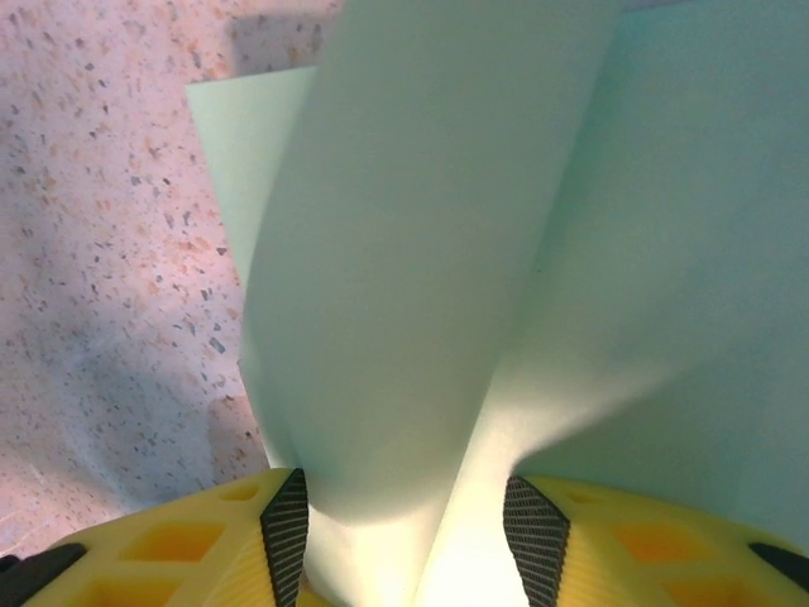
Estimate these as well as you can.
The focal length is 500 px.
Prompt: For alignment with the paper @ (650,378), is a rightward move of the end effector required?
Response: Yes

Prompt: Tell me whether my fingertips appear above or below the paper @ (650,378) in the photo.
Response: Below

